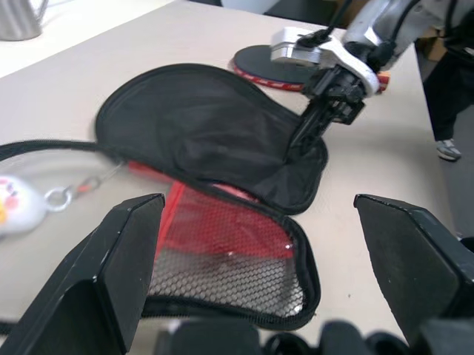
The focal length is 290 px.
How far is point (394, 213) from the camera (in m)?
0.08
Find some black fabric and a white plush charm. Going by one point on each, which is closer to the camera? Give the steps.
Black fabric: at (195, 120), depth ≈ 35.6 cm
White plush charm: at (24, 207), depth ≈ 23.7 cm
Compare the depths: 23.7 < 35.6
Closer: white plush charm
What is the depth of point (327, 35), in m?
0.27
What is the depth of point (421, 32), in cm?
28.4
